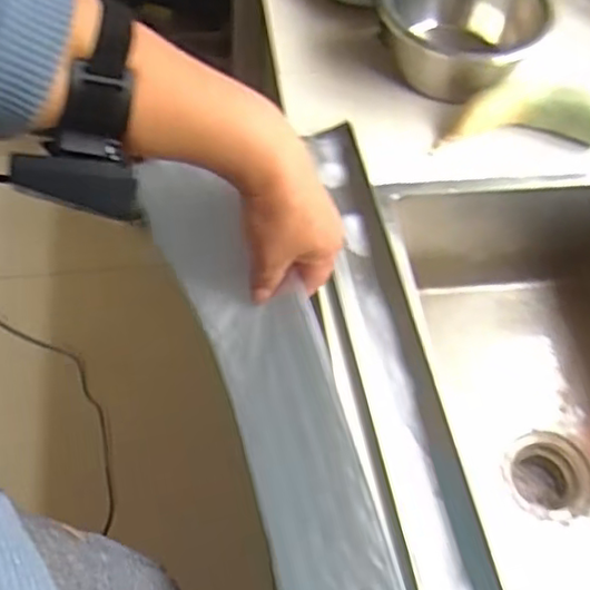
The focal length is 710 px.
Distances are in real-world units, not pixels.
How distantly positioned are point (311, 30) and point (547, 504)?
2.305 ft

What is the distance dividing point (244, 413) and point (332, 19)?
65.7 centimetres

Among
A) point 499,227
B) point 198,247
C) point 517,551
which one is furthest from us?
point 499,227

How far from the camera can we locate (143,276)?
1.642 meters

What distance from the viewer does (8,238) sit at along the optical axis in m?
1.625

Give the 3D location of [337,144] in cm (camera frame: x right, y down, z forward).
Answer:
(5.1, -18.0, 84.4)

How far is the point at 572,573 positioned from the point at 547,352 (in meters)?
0.293

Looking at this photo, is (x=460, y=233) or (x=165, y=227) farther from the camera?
(x=460, y=233)

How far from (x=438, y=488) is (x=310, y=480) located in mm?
194

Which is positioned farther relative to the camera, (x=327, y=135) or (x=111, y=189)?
(x=327, y=135)

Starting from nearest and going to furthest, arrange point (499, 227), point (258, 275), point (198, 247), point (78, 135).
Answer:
point (78, 135) → point (258, 275) → point (198, 247) → point (499, 227)

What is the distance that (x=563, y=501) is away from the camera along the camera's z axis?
88.0cm

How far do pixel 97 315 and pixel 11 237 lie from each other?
26.4 centimetres

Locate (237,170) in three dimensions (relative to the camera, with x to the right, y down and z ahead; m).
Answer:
(-0.035, -0.075, 0.426)

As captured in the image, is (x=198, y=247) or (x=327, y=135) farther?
(x=327, y=135)

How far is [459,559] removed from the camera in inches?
23.77

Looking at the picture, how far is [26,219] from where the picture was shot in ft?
5.294

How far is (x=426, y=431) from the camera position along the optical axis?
66.6cm

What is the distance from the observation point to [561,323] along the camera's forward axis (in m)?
0.995

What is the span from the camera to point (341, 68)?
3.177 ft

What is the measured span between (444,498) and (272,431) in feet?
0.663

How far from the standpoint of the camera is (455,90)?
2.943 feet

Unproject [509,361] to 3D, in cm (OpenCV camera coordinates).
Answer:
(29.1, 9.0, 96.7)
